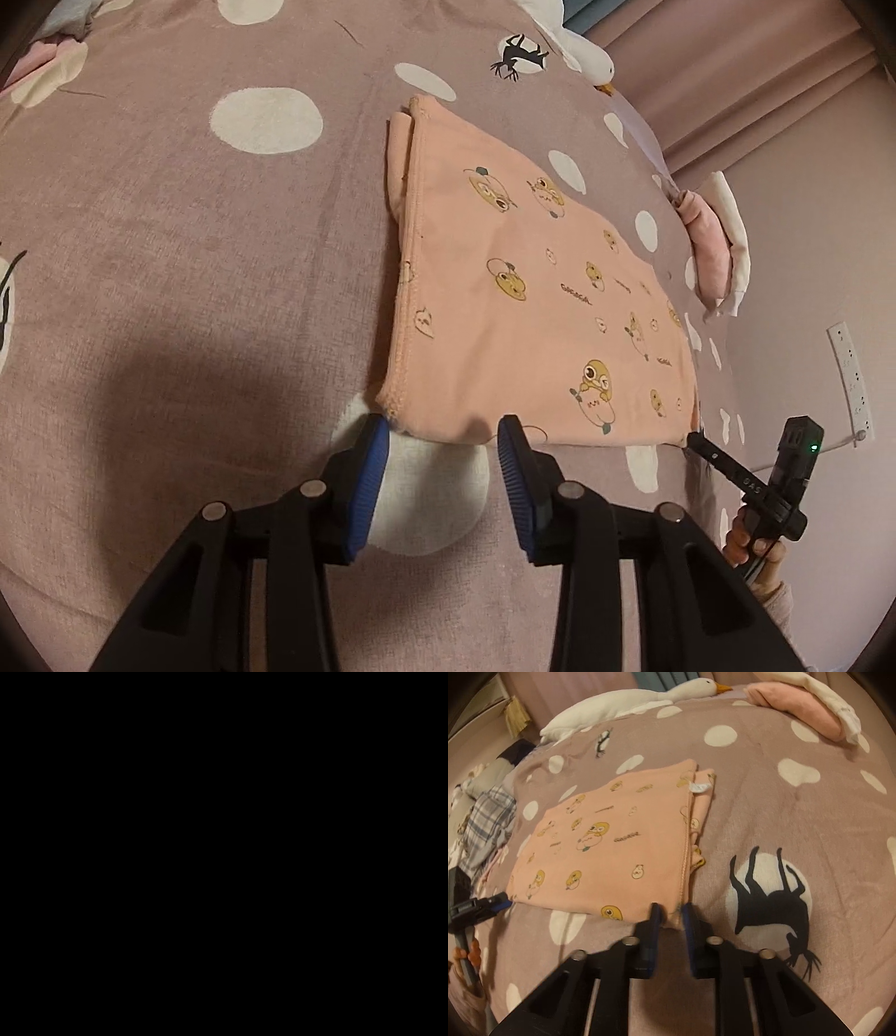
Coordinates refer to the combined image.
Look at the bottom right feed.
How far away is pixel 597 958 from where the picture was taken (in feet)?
0.216

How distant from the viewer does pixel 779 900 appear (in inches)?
3.94

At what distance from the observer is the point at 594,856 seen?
17.1 cm

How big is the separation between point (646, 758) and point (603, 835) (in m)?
0.221

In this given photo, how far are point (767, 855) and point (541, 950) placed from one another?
24.8 cm

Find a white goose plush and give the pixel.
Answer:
[630,703]

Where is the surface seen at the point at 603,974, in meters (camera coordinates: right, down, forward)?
(-0.026, 0.042, 0.053)

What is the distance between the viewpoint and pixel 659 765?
27.6cm

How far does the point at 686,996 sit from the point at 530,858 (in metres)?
0.313

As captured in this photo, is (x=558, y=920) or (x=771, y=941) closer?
(x=771, y=941)

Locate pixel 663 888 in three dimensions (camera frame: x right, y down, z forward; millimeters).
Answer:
(-6, 18, 127)

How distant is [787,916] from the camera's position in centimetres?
9.3

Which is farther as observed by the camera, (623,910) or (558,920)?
(558,920)

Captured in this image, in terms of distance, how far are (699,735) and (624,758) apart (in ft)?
0.593

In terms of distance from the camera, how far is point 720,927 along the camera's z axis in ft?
0.346

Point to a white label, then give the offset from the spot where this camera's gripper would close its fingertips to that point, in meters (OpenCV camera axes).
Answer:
(700, 786), offset (0.030, -0.121, 0.043)

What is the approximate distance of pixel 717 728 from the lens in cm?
26.3

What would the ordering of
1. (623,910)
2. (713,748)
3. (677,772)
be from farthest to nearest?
(713,748), (677,772), (623,910)

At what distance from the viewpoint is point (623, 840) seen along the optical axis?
0.558 ft
